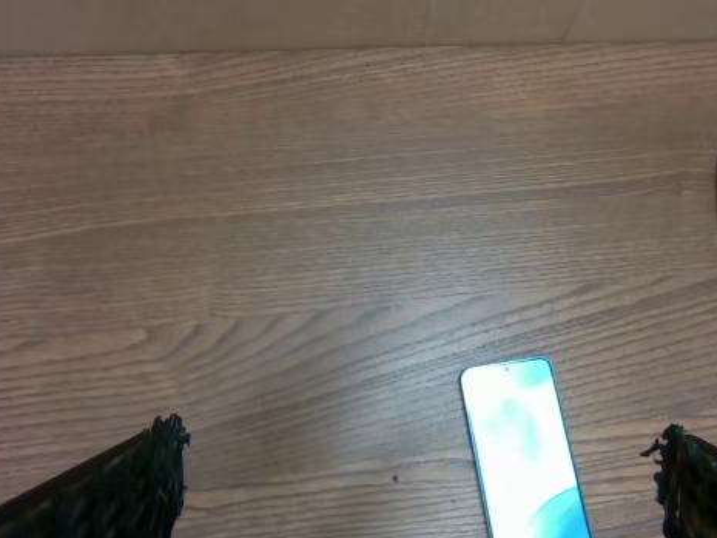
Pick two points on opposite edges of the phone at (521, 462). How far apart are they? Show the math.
Real span ≈ 7.5 cm
Edge pixels: (476, 471), (570, 453)
Span in pixels = √((570 − 476)² + (471 − 453)²) = 96 px
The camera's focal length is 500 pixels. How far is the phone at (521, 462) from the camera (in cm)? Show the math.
Depth = focal length × real span / span in pixels = 500 × 7.5 / 96 = 39.1 cm
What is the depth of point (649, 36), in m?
0.523
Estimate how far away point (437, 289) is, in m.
0.420
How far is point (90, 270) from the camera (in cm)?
39.0
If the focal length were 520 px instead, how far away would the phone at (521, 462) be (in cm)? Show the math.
Depth = focal length × real span / span in pixels = 520 × 7.5 / 96 = 40.6 cm
